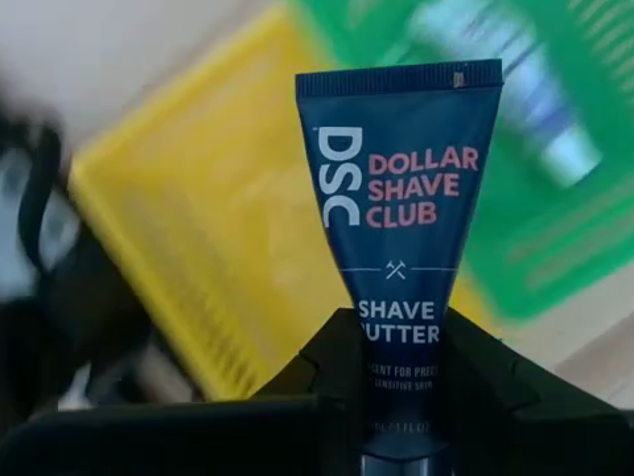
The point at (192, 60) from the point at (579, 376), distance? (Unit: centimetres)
25.7
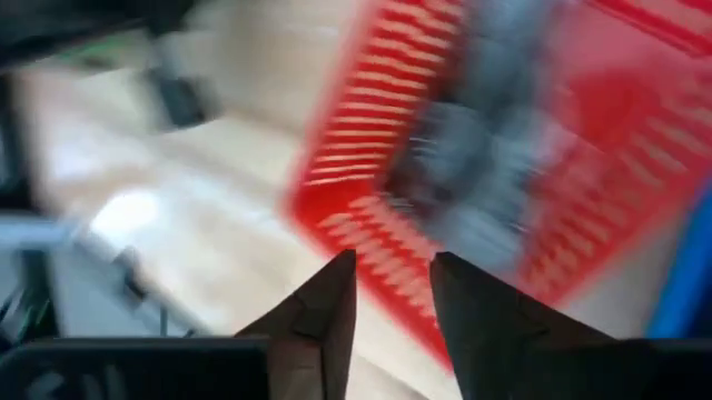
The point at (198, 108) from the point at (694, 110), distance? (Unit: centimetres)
25.2
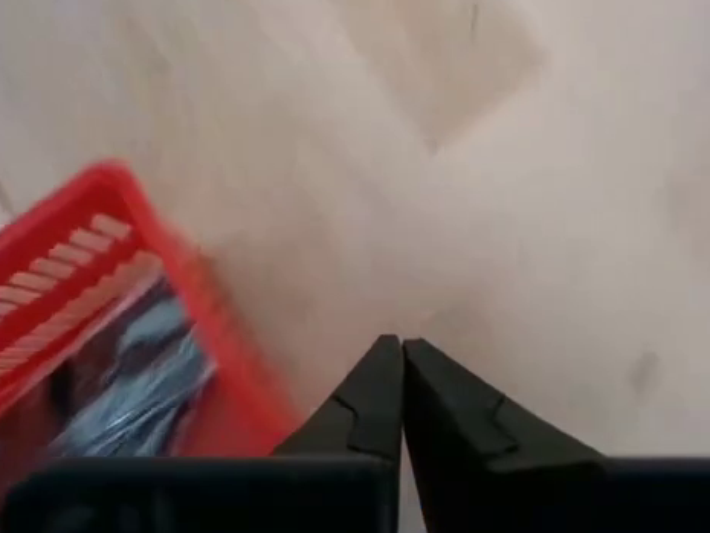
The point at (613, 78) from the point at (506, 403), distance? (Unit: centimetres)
13.0
